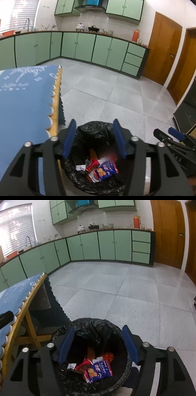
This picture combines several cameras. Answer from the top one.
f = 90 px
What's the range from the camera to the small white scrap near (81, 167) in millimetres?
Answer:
345
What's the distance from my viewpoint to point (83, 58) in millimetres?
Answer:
2161
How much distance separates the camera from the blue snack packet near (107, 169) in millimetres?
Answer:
368
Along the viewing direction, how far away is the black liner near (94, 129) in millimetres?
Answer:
392
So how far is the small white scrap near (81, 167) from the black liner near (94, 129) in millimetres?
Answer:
206
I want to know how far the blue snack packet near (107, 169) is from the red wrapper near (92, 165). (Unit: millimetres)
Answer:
84
